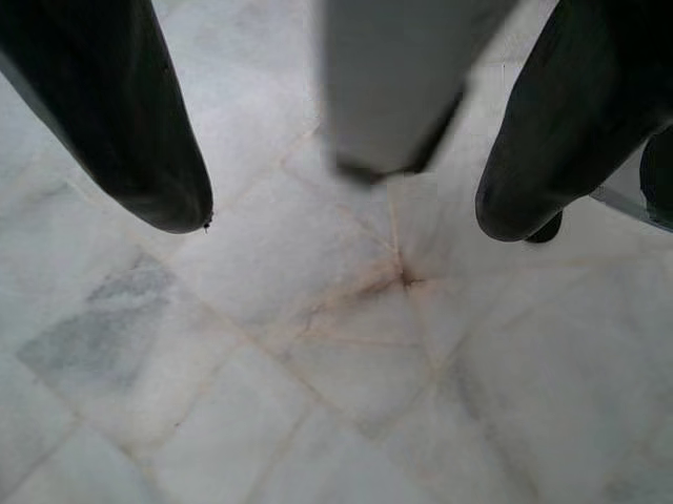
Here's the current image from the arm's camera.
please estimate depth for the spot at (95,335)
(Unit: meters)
0.590 m
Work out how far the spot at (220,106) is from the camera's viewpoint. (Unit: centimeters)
58.7 cm
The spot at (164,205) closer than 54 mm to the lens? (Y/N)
N
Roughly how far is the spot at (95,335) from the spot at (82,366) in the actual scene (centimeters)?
4.8 cm
